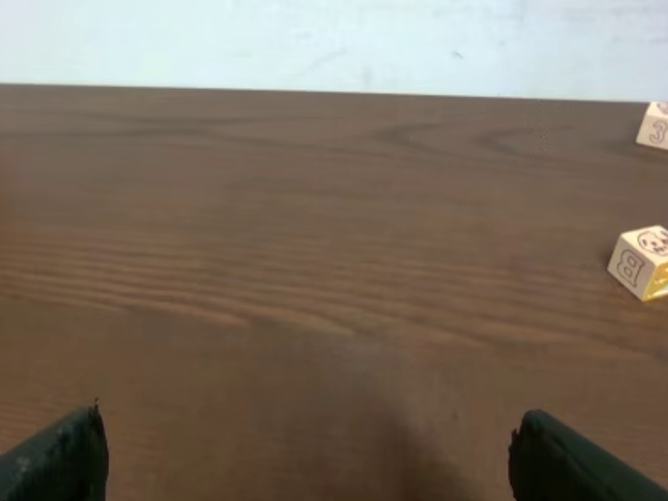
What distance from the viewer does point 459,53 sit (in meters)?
0.548

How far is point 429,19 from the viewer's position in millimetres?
532

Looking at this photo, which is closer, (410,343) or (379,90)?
(410,343)

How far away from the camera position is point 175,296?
0.340 m

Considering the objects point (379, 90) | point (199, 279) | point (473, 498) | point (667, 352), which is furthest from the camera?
point (379, 90)

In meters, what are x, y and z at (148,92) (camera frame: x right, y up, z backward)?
(-0.206, 0.176, -0.601)

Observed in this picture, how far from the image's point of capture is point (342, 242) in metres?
0.381

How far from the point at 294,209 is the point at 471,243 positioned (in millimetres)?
130

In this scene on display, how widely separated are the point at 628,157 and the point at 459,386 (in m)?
0.299

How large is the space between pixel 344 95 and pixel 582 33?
233mm

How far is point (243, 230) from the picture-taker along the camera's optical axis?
0.393m

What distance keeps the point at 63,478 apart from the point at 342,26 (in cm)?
53.5

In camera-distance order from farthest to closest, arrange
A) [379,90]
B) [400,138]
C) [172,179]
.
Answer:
[379,90]
[400,138]
[172,179]

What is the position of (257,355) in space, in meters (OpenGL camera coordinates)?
(-0.042, -0.057, -0.301)

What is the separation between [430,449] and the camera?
256 mm

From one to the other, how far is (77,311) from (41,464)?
28.2 centimetres

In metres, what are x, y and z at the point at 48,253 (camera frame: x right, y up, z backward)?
(-0.199, -0.002, -0.374)

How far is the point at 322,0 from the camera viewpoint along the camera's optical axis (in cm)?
53.4

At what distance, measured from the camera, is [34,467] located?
0.072m

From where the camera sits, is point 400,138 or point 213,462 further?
point 400,138

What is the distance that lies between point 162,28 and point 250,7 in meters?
0.101

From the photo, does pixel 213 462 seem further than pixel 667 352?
No

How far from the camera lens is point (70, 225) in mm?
402
